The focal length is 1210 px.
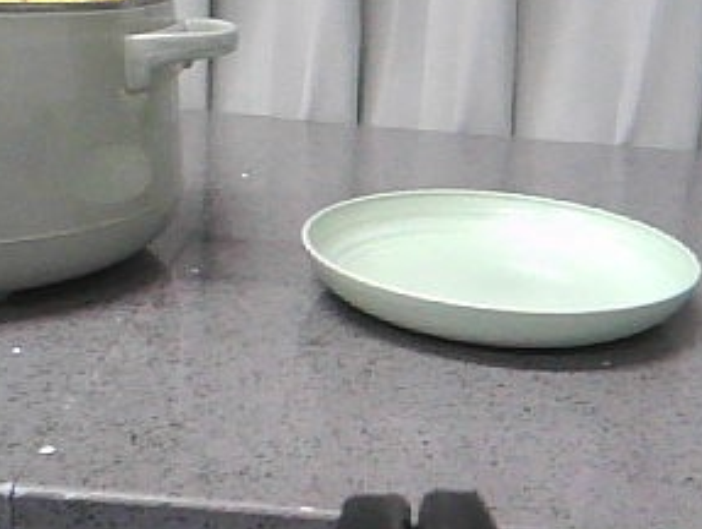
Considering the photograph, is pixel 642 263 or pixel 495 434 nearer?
pixel 495 434

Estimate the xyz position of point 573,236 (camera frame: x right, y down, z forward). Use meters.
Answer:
(0.123, -0.015, 0.667)

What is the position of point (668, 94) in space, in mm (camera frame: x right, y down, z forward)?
(262, -140, 994)

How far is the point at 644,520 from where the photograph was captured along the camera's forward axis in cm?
41.3

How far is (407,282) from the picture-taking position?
612mm

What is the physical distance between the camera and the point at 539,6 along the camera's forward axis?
0.992 m

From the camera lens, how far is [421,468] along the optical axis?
1.436ft

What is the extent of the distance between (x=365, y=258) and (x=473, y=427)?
0.182 meters

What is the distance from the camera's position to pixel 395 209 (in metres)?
0.679

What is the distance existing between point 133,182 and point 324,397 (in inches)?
6.02

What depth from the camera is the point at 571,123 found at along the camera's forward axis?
101.7 cm

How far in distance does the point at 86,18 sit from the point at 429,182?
1.187ft

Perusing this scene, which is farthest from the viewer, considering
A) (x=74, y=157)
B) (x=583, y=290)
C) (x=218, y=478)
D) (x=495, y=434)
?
(x=583, y=290)

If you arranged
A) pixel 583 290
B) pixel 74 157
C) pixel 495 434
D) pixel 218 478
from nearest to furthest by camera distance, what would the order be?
pixel 218 478
pixel 495 434
pixel 74 157
pixel 583 290

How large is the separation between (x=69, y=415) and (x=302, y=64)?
59.9 centimetres

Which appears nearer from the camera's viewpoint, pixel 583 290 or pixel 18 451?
pixel 18 451

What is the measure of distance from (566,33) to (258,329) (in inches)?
21.20

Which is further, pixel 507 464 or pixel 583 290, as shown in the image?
pixel 583 290

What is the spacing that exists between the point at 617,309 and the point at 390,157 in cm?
41.1

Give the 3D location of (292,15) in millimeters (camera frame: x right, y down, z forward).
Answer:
(-48, -204, 1008)

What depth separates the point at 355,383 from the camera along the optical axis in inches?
19.97

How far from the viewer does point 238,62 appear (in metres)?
1.030

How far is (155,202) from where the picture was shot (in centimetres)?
59.8
